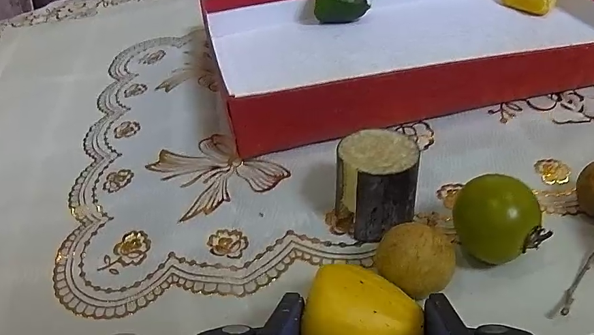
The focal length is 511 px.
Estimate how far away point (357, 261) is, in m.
0.203
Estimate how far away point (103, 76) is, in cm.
34.7
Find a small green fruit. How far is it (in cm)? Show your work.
Location: (340, 4)
Edges: (312, 3), (369, 3)
Size in pixels = 369 - 312 = 57 px
True size: about 4.4 cm
Distance = focal length * true size / size in pixels = 511 * 4.4 / 57 = 39.4 cm
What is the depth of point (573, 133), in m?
0.272
